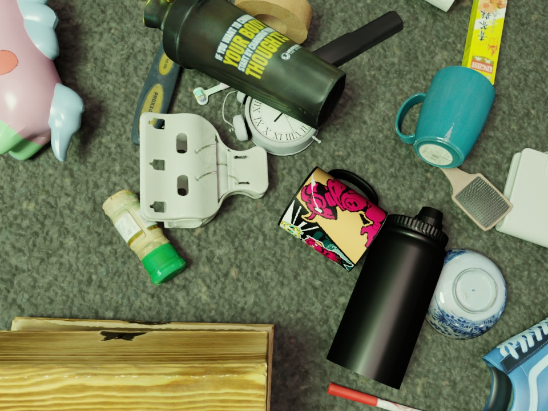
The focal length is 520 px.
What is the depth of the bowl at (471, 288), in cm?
62.8
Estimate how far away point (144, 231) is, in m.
0.568
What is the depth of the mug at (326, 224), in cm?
61.5
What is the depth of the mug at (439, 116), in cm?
65.0
